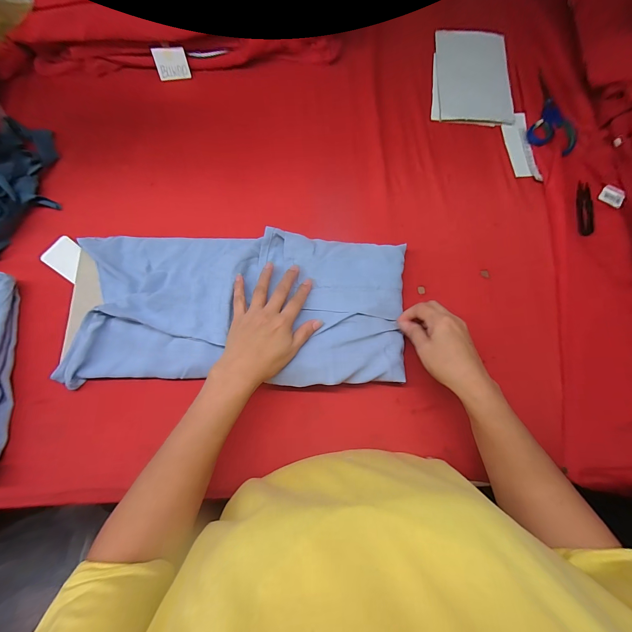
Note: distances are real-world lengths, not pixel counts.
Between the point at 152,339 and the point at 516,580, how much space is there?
0.415m

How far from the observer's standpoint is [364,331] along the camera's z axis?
0.388 meters

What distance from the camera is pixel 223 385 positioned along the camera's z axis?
0.314 m

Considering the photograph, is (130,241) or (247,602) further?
(130,241)

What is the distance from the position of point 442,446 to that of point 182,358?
356mm

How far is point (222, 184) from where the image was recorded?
18.62 inches

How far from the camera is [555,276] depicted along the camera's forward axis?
0.433m

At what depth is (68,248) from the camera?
0.435 metres

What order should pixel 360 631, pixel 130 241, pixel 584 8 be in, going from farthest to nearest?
pixel 584 8 > pixel 130 241 > pixel 360 631

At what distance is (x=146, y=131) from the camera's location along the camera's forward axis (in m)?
0.481

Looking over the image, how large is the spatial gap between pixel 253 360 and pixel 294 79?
0.489 m

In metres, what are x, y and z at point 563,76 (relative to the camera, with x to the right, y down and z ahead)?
(0.431, -0.417, 0.508)

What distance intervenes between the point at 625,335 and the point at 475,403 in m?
0.284

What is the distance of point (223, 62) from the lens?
49.6cm

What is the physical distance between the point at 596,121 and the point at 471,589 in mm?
710

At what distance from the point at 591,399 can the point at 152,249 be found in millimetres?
653

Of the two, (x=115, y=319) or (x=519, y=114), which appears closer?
(x=115, y=319)

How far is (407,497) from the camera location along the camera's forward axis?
22.6 cm

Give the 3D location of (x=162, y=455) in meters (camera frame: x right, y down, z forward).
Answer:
(-0.152, 0.138, 0.288)

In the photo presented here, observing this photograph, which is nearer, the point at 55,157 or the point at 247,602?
the point at 247,602

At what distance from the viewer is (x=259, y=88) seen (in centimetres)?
49.9

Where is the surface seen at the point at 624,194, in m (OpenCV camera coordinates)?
(0.492, -0.193, 0.464)

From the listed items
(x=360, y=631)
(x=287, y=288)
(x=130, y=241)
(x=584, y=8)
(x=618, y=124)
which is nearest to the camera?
(x=360, y=631)
